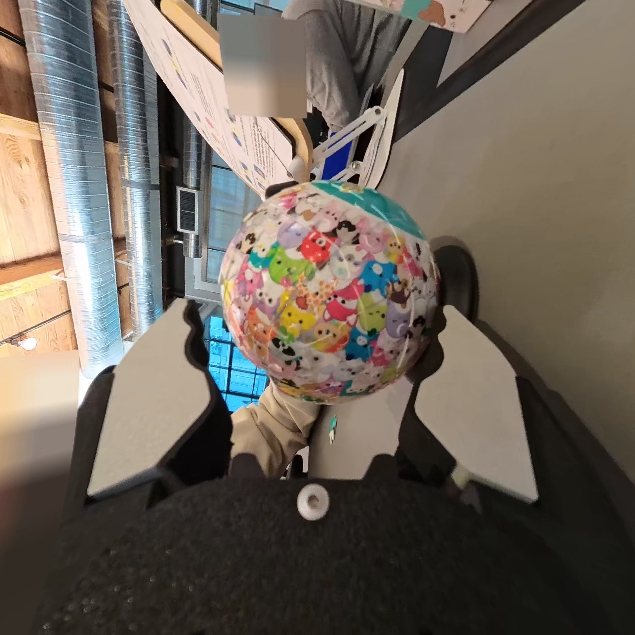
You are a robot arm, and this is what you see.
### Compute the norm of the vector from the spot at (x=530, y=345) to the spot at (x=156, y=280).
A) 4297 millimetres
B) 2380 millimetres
A

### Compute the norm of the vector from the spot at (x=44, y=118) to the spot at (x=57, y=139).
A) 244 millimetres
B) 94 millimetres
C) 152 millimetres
C

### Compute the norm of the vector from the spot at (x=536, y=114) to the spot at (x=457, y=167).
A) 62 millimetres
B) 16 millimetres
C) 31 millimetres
A

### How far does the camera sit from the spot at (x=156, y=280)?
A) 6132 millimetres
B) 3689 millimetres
B

